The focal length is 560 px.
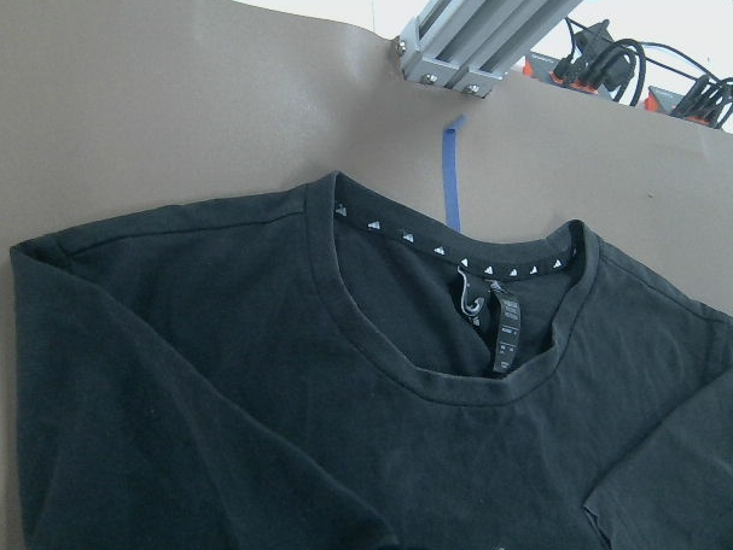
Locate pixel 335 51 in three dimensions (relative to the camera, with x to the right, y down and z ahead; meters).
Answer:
(-0.019, -0.138, 0.347)

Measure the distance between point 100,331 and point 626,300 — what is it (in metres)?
0.33

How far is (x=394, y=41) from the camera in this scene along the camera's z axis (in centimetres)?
36.4

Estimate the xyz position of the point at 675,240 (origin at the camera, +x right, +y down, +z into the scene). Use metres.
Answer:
(0.241, -0.027, 0.437)

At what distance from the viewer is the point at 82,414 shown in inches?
9.28

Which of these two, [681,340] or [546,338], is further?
[681,340]

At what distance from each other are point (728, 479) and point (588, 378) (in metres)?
0.12

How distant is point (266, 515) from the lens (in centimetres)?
25.0

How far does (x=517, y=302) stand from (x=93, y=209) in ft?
0.78

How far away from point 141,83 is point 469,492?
276 mm

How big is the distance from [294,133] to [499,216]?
0.14 meters

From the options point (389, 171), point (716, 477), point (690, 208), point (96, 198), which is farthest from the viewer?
point (690, 208)

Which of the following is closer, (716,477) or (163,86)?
(163,86)

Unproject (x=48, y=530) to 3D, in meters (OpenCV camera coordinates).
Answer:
(-0.125, 0.101, 0.220)

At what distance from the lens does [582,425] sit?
344mm

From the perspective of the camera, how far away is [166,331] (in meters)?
0.26

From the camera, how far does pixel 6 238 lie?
0.809 feet

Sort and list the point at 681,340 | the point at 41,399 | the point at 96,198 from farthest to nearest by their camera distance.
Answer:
the point at 681,340 > the point at 96,198 > the point at 41,399

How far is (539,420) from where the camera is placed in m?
0.33

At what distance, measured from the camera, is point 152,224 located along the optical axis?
269 mm

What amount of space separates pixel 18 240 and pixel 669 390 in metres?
0.40

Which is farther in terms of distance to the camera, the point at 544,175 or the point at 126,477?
the point at 544,175

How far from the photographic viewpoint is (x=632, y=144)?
17.56 inches
